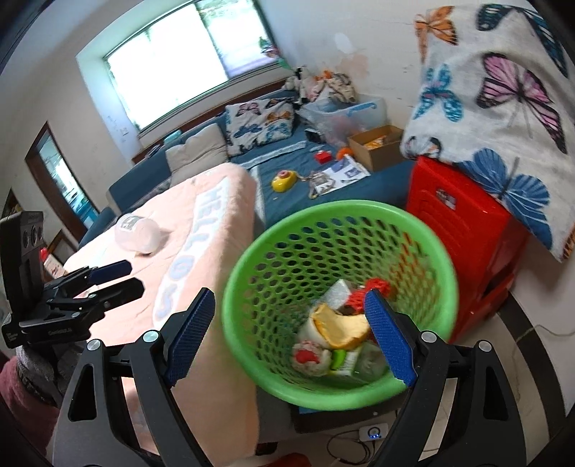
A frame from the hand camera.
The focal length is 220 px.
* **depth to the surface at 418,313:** 26 cm
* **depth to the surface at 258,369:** 18 cm
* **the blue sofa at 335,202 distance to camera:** 33 cm
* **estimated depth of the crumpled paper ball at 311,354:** 28 cm
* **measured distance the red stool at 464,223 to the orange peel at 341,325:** 30 cm
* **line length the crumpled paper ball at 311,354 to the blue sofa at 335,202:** 23 cm
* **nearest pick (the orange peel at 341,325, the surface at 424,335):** the surface at 424,335
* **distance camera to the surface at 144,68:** 175 cm
